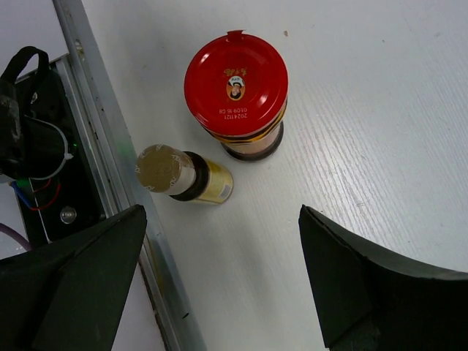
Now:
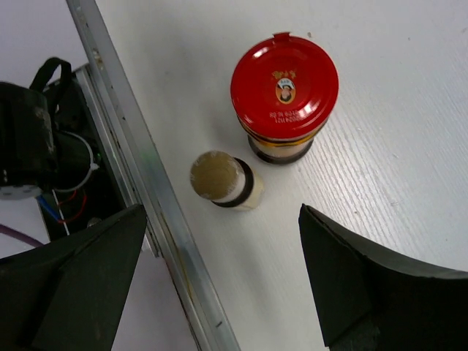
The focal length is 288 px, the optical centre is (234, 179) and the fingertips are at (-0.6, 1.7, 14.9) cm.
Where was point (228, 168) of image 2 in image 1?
[171, 162]
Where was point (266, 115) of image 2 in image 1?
[217, 112]
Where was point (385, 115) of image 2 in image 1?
[356, 116]
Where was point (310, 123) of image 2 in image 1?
[260, 120]
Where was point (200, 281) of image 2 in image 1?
[169, 273]
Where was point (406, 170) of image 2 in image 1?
[373, 171]
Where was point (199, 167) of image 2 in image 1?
[145, 160]
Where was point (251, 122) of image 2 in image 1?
[205, 119]
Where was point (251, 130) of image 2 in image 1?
[207, 127]
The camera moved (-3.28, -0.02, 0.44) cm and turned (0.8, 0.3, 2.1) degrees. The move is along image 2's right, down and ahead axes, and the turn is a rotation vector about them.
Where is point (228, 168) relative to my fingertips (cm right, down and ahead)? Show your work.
Same point in image 1: (171, 162)
Lens distortion: small
With the camera's turn undone = (171, 162) rotated by (-0.8, -0.3, -2.1) degrees = (169, 168)
Disparity in x = 169 - 228 = -59 px
Pixels from centre = 169 - 234 = -65 px
Depth = (focal length × move right - pixels from centre × move ahead) / disparity = (288 × (-3.28) - (-65) × 0.44) / (-59) = (-944.64 - (-28.6)) / (-59) = -916.04 / (-59) = 15.5 cm
Right of the camera = (x - centre x) × depth / focal length = (228 - 234) × 15.5 / 288 = -0.3 cm
Down from the camera = (y - centre y) × depth / focal length = (168 - 179) × 15.5 / 288 = -0.6 cm
Offset = (right, down, depth) - fingertips = (-0.3, -0.6, 15.5) - (-0.6, 1.7, 14.9) = (0.3, -2.3, 0.6) cm
If I closed now, would that point be between the fingertips? no
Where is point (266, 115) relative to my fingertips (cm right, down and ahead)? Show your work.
Same point in image 1: (217, 112)
Lens distortion: small
With the camera's turn undone = (217, 112) rotated by (-0.8, -0.3, -2.1) degrees = (213, 117)
Disparity in x = 213 - 266 = -53 px
Pixels from centre = 213 - 234 = -21 px
Depth = (focal length × move right - pixels from centre × move ahead) / disparity = (288 × (-3.28) - (-21) × 0.44) / (-53) = (-944.64 - (-9.24)) / (-53) = -935.4 / (-53) = 17.6 cm
Right of the camera = (x - centre x) × depth / focal length = (266 - 234) × 17.6 / 288 = 2.0 cm
Down from the camera = (y - centre y) × depth / focal length = (115 - 179) × 17.6 / 288 = -3.9 cm
Offset = (right, down, depth) - fingertips = (2.0, -3.9, 17.6) - (-0.6, 1.7, 14.9) = (2.6, -5.6, 2.7) cm
If I closed now, would that point be between the fingertips? no
